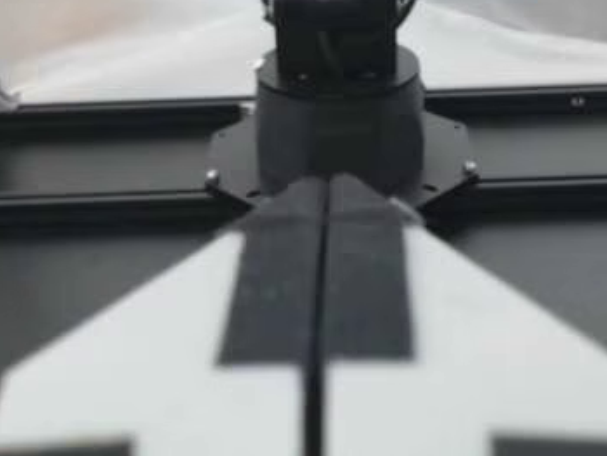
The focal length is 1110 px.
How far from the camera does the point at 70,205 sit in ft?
2.720

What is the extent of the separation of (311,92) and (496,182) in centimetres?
16.1

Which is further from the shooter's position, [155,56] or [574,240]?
[155,56]

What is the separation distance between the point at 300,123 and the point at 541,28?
367 millimetres

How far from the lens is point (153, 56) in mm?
1030

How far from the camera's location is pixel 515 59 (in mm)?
1054

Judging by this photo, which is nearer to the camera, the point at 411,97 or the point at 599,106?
the point at 411,97

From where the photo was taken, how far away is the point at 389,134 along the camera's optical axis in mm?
799

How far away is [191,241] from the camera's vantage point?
2.614 feet

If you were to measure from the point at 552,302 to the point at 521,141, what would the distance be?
25.6cm

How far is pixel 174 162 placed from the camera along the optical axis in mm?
918

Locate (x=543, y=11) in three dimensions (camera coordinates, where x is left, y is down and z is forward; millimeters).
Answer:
(-227, -206, 1043)

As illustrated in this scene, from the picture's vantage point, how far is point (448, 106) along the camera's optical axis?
3.234 ft

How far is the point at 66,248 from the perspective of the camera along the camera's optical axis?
2.608ft

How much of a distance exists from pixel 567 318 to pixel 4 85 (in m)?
0.565

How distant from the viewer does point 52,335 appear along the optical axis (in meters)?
0.695

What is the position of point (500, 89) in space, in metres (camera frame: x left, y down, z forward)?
(-0.177, -0.125, 0.993)

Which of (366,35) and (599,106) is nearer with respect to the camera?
(366,35)

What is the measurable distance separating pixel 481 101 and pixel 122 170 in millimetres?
323

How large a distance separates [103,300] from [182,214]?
12.3 cm

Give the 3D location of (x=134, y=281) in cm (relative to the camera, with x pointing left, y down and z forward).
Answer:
(11.5, 3.6, 75.1)
